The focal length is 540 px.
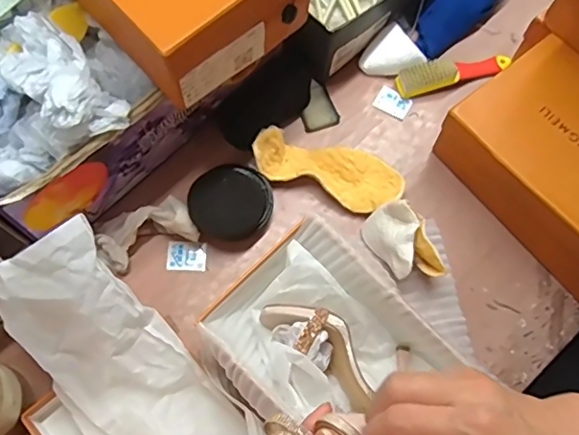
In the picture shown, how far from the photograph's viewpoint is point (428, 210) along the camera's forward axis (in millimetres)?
681

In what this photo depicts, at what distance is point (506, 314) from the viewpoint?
0.621 meters

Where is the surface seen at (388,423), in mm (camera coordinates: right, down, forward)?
(52, 108, 270)

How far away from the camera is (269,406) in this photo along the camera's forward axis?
496 mm

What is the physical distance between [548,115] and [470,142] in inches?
3.54

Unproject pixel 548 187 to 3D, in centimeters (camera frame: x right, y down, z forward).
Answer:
(27.7, -2.9, 58.0)

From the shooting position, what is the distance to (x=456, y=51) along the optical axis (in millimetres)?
793

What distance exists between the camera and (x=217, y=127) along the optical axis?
2.281 ft

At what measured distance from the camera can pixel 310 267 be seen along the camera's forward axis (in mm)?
564

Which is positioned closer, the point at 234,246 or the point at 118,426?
the point at 118,426

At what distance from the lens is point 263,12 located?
53.3 centimetres

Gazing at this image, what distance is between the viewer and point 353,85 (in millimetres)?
733

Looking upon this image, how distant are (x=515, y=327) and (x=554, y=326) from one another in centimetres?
4.7

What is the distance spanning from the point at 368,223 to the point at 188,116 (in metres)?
0.245

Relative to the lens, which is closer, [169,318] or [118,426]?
[118,426]

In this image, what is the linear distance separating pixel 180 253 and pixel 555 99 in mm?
464

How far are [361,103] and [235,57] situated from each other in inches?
9.15

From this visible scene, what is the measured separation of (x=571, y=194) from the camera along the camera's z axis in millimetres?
576

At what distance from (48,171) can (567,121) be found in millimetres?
552

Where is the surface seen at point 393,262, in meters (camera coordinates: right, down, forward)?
(0.118, 0.054, 0.607)
